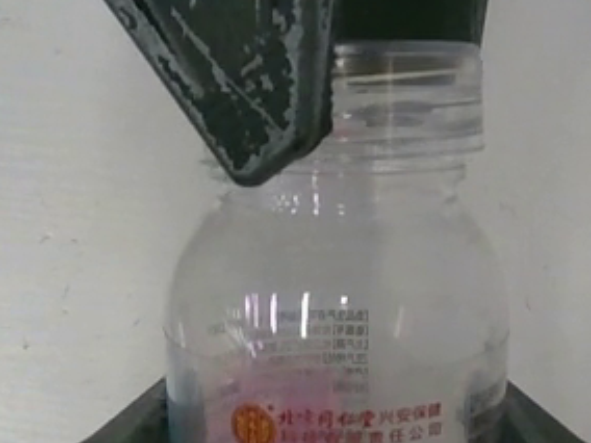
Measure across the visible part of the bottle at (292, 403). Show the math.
Real size ≈ 4.6 cm
Endpoints: (169, 403), (502, 403)
Size in pixels = 502 - 169 = 333 px
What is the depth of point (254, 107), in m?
0.089
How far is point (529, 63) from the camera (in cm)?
29.9
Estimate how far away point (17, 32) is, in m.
0.280
